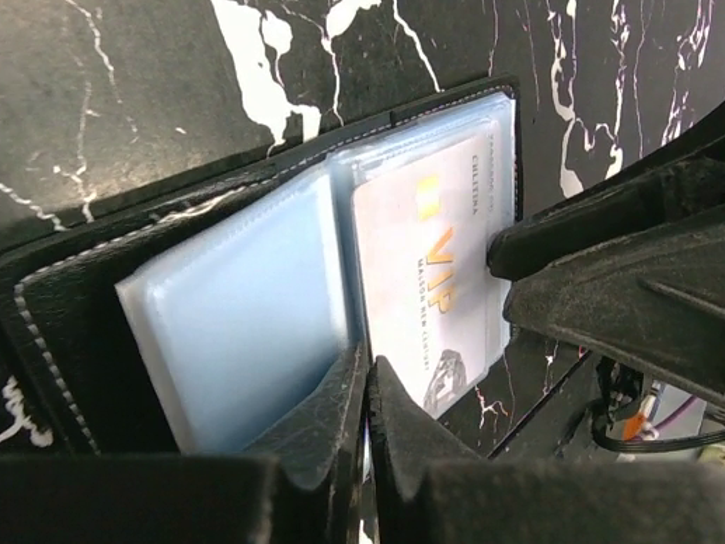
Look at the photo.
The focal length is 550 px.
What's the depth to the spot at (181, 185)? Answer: 113 millimetres.
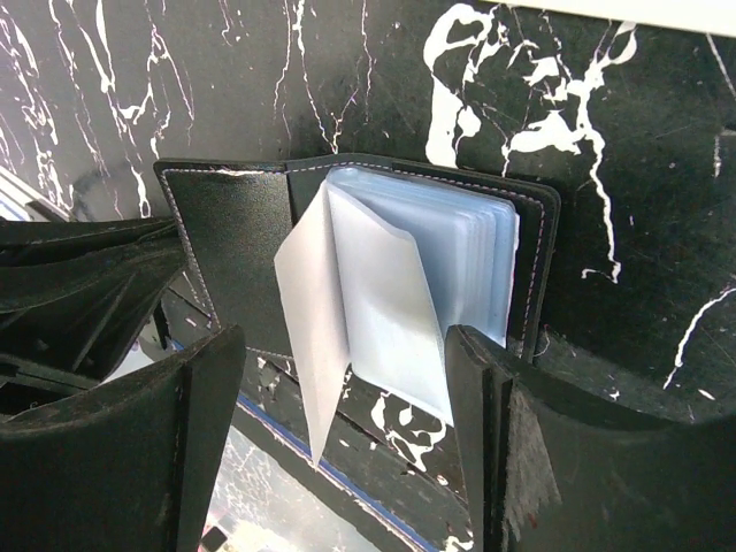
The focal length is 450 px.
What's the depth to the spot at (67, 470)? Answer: 58 millimetres.
